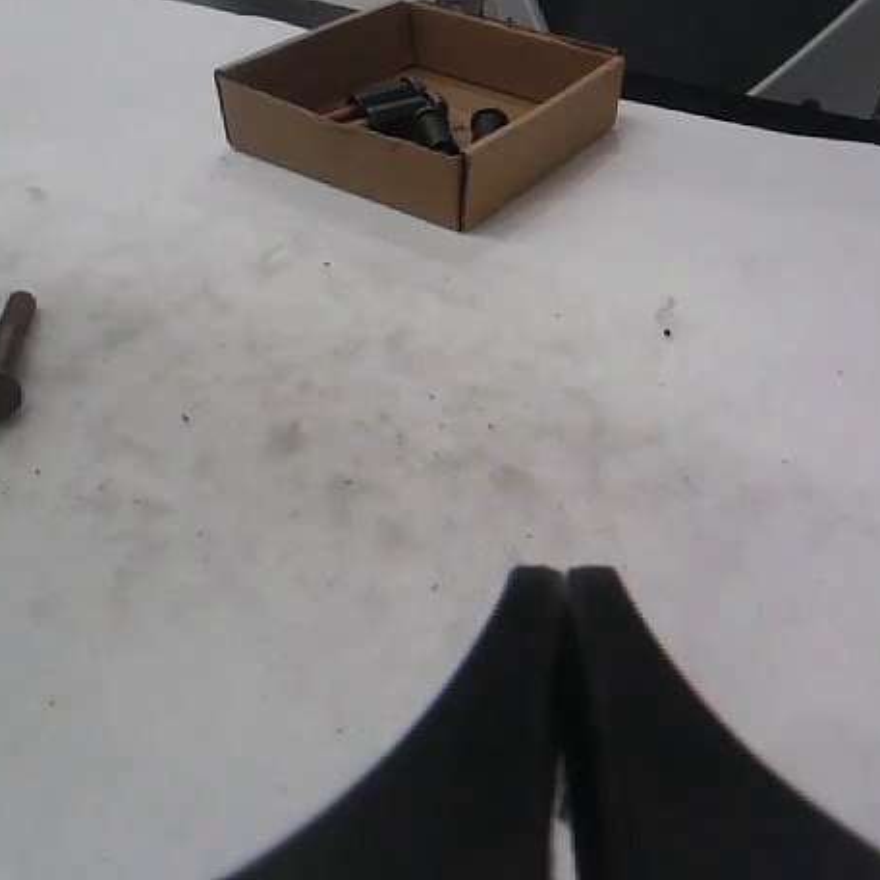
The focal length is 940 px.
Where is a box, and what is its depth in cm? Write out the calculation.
Location: (404, 170)
Opposite edges: (235, 63), (577, 150)
Size in pixels = √((577 - 235)² + (150 - 63)²) = 353 px
True size ≈ 17.9 cm
Distance from the camera = focal length · true size / size in pixels = 940 · 17.9 / 353 = 47.7 cm
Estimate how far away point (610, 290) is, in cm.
41.6
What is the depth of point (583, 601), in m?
0.104
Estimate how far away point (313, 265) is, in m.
0.415
